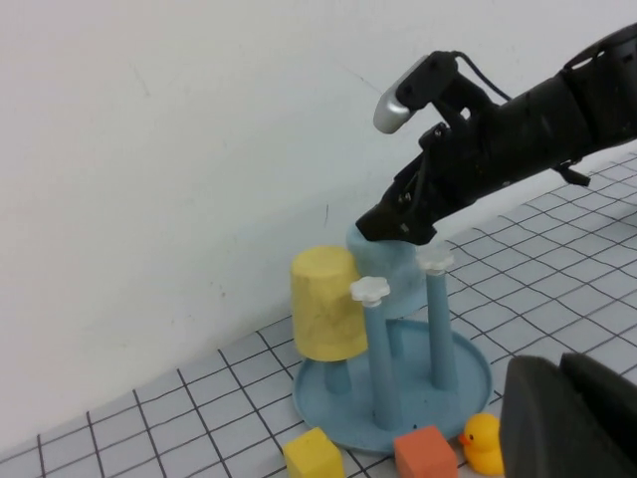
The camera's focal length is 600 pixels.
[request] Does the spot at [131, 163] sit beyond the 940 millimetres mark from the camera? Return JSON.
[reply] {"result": false}
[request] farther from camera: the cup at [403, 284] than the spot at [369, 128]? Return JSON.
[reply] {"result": false}
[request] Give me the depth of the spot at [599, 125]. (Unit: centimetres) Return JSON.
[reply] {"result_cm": 38.3}
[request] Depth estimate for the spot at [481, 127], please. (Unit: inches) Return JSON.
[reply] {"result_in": 16.9}
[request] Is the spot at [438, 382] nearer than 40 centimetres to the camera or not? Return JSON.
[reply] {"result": false}
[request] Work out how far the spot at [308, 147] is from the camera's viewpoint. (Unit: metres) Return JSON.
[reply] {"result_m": 0.651}
